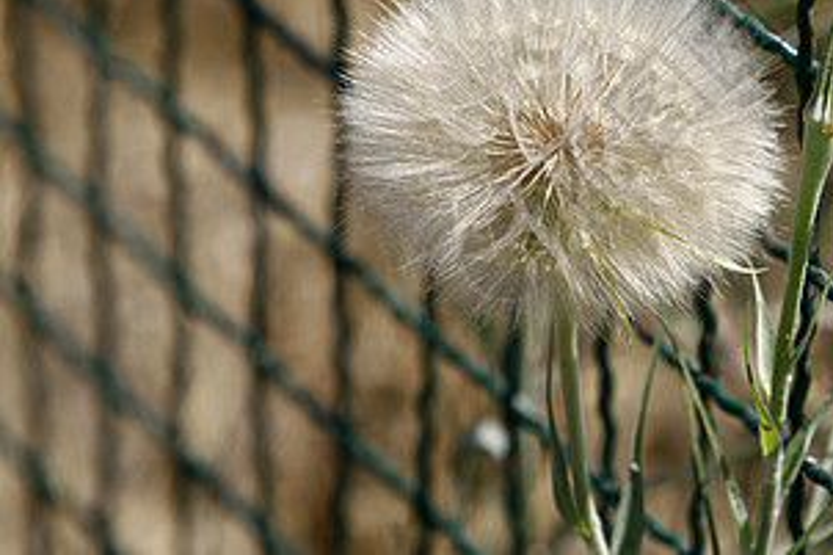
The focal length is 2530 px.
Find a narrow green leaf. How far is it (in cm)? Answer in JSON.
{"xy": [561, 470], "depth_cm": 34.7}
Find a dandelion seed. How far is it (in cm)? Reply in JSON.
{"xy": [564, 133], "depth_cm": 33.0}
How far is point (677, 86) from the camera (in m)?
0.335
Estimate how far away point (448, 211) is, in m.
0.333
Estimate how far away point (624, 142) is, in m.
0.332
